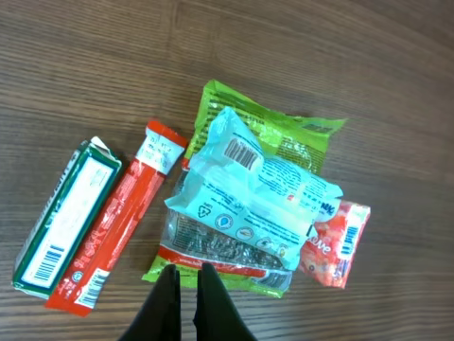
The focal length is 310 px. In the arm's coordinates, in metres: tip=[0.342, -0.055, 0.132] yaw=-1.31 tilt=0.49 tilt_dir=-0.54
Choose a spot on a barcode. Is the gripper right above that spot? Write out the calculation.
Barcode: at (239, 152)
Where the gripper would land: (120, 196)
Offset right in the picture ≈ 0.075 m
Offset up in the picture ≈ 0.033 m
Picture right, in the arm's axes = (cos(yaw), sin(yaw)) = (cos(-1.31), sin(-1.31)) = (0.258, -0.966)
Picture up, in the arm's axes = (-sin(yaw), cos(yaw)) = (0.966, 0.258)
Move = offset right · picture right + offset up · picture up = 0.075 · (0.258, -0.966) + 0.033 · (0.966, 0.258) = (0.051, -0.064) m
Target = tip + move = (0.342, -0.055) + (0.051, -0.064) = (0.393, -0.119) m
Length of the move = √(0.051² + (-0.064)²) = 0.082 m
Lined up (within 0.02 m)? 0.082 ≥ 0.02, so no
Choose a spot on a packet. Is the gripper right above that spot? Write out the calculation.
Packet: at (329, 249)
Where the gripper would land: (120, 196)
Offset right in the picture ≈ 0.167 m
Offset up in the picture ≈ -0.050 m
Picture right, in the arm's axes = (cos(yaw), sin(yaw)) = (cos(-1.31), sin(-1.31)) = (0.258, -0.966)
Picture up, in the arm's axes = (-sin(yaw), cos(yaw)) = (0.966, 0.258)
Move = offset right · picture right + offset up · picture up = 0.167 · (0.258, -0.966) + (-0.050) · (0.966, 0.258) = (-0.005, -0.174) m
Target = tip + move = (0.342, -0.055) + (-0.005, -0.174) = (0.337, -0.229) m
Length of the move = √((-0.005)² + (-0.174)²) = 0.174 m
Lined up (within 0.02 m)? 0.174 ≥ 0.02, so no
